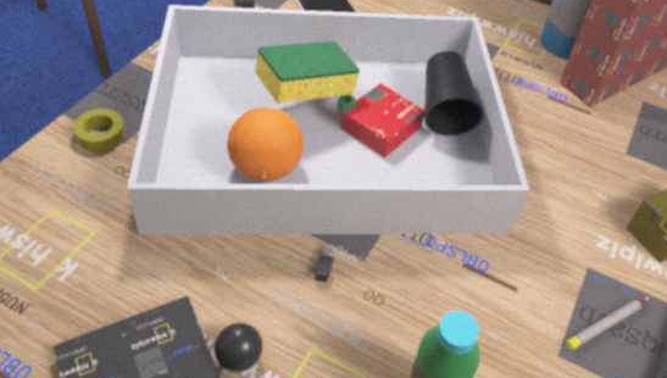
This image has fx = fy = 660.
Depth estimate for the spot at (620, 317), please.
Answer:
66 cm
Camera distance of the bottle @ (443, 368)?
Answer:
52 cm
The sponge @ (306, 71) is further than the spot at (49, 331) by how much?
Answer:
12 cm
